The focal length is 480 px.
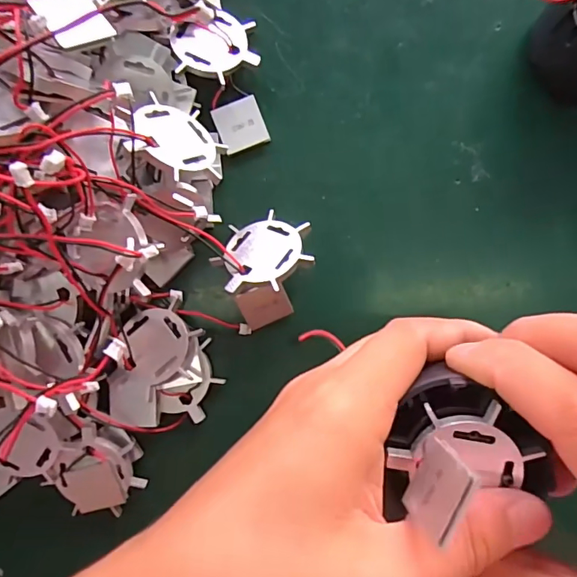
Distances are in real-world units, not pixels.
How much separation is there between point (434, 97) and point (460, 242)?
0.215 ft

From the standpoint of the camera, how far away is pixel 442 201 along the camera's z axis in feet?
0.695

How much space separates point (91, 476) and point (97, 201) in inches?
4.58

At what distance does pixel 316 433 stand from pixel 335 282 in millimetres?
95

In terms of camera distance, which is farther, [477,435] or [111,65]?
[111,65]

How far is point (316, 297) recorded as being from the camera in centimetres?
21.0

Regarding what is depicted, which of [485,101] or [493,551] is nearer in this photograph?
[493,551]

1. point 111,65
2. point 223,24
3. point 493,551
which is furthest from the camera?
point 223,24

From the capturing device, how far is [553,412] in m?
0.120

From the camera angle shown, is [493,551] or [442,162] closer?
[493,551]

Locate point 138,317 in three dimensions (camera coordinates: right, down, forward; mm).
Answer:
(-64, 13, 206)

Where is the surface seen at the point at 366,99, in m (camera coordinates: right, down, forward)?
(0.035, -0.084, 0.213)

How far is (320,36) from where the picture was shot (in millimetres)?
214

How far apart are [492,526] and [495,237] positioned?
0.126 metres

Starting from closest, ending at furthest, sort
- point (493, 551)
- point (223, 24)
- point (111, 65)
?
point (493, 551), point (111, 65), point (223, 24)

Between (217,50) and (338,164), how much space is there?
0.070m

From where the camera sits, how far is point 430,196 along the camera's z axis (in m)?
0.212

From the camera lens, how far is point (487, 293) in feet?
0.693

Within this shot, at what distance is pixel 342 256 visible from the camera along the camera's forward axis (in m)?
0.212

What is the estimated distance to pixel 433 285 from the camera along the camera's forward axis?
8.32 inches

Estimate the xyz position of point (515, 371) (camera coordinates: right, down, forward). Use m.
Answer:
(0.061, 0.022, 0.129)

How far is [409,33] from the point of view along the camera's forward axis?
21.3 centimetres

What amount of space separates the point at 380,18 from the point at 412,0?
1.6cm
